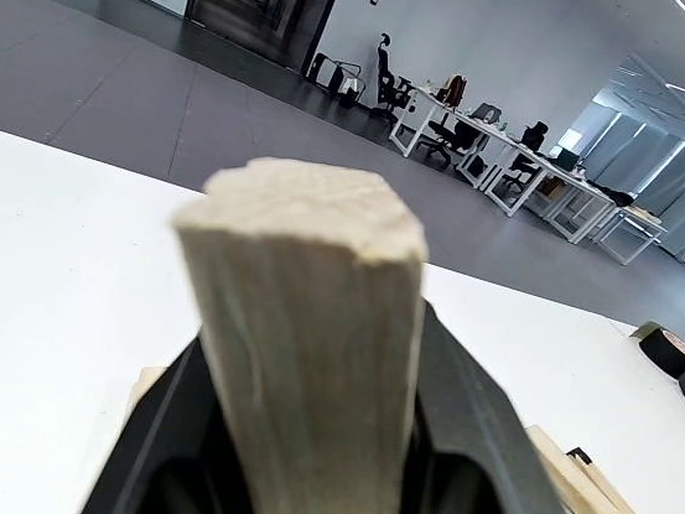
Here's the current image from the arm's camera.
Query: Work out how far point x=74, y=347 is from point x=20, y=479.
(A) 1.7 inches
(B) 3.4 inches
(C) 2.4 inches
(D) 4.8 inches
Result: B
Query: How far does point x=74, y=347 lie from the point of view of this shot?
(A) 9.7 inches
(B) 14.5 inches
(C) 6.5 inches
Result: A
Query: what's the gap in depth from point x=346, y=431 to point x=20, y=479
(A) 4.9 inches
(B) 10.4 inches
Result: A
